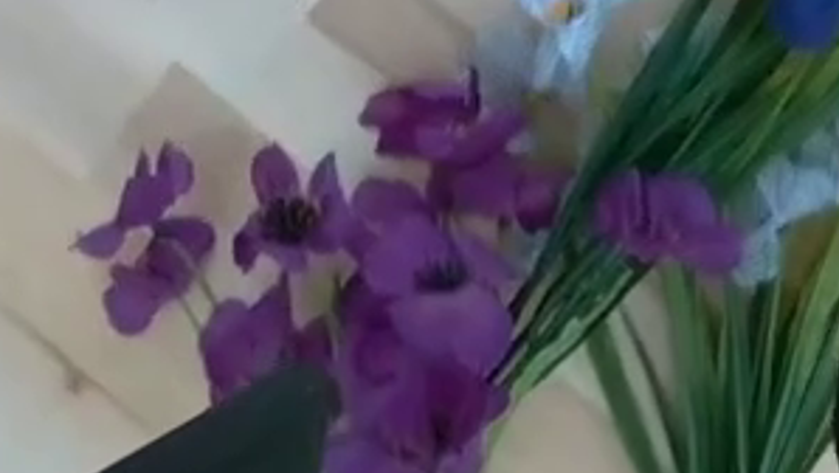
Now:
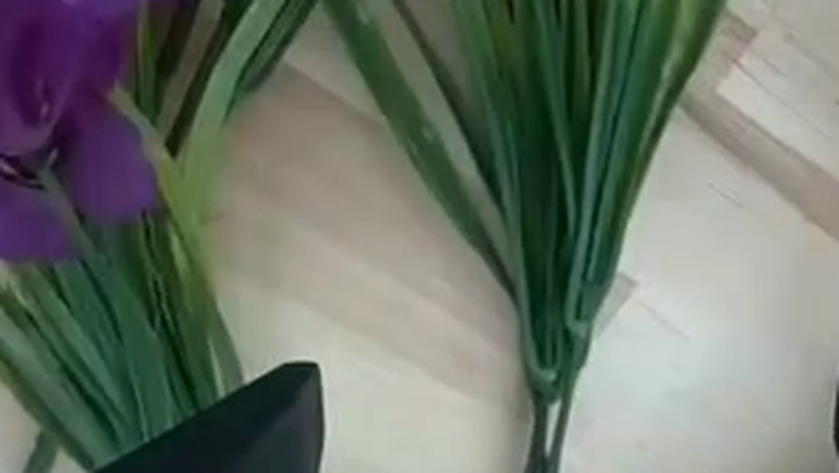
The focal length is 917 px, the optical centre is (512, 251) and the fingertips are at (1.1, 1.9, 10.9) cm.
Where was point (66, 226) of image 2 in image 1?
out of view
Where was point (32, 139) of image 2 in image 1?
[438, 453]
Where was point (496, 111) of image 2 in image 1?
[695, 423]
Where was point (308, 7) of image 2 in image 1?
[578, 343]
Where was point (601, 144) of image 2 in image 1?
[772, 463]
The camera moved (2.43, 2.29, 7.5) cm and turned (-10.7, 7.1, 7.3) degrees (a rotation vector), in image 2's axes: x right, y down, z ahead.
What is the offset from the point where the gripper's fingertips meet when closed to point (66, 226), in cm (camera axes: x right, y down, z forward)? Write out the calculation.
In image 1: out of view, so can't triangulate
Depth ≈ 13.4 cm
Right of the camera = (x − centre x) × depth / focal length = (66 − 512) × 13.4 / 917 = -6.5 cm
Down from the camera = (y − centre y) × depth / focal length = (226 − 251) × 13.4 / 917 = -0.4 cm
From the fingertips = (right, down, depth) − fingertips = (-6.5, -0.4, 13.4) − (1.1, 1.9, 10.9) = (-7.6, -2.3, 2.5) cm
Would closing now pinch that exact spot? no
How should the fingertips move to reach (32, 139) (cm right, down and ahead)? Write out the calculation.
In image 1: (438, 453)
Lens distortion: small
Without the rotation = (438, 453) rotated by (10.7, -7.1, -7.3) degrees = (341, 296)
Parallax in x = 341 − 32 = 309 px
Pixels from centre = 341 − 512 = -171 px
Depth = (focal length × move right − pixels from centre × move ahead) / parallax = (917 × 2.43 − (-171) × 7.5) / 309 = (2228.31 − (-1282.5)) / 309 = 3510.81 / 309 = 11.4 cm
Right of the camera = (x − centre x) × depth / focal length = (32 − 512) × 11.4 / 917 = -6.0 cm
Down from the camera = (y − centre y) × depth / focal length = (139 − 251) × 11.4 / 917 = -1.4 cm
From the fingertips = (right, down, depth) − fingertips = (-6.0, -1.4, 11.4) − (1.1, 1.9, 10.9) = (-7.1, -3.3, 0.5) cm
Would closing now pinch that exact spot? no
